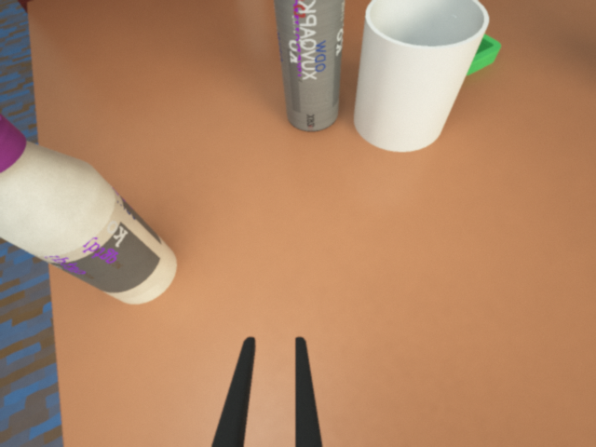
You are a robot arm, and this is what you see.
**Question:** Is the mug positioned to the left or right of the gripper in this frame?
**Answer:** Right.

**Question:** Figure out whether the can lies left or right of the hand.
**Answer:** Right.

**Question:** Is the spot at <300, 169> sitting left or right of the fingertips?
**Answer:** Right.

**Question:** What's the fingertip-to-target distance if the target is the bottle? In inches, please.
**Answer:** Approximately 4.8 inches.

**Question:** Looking down the gripper's axis, how far ahead of the tips is the spot at <300, 169>? In inches, please.
**Answer:** Approximately 8.5 inches.

**Question:** How much up or down, in tool terms, separates the jaws' aim from the can? In inches, please.
**Answer:** Up by 2.8 inches.

**Question:** Alignment to the spot at <366, 352>, two components please: lateral and vertical. In inches, please.
**Answer:** Right by 2.1 inches, then down by 3.9 inches.

**Question:** In this picture, the spot at <541, 191> is left of the gripper or right?
**Answer:** Right.

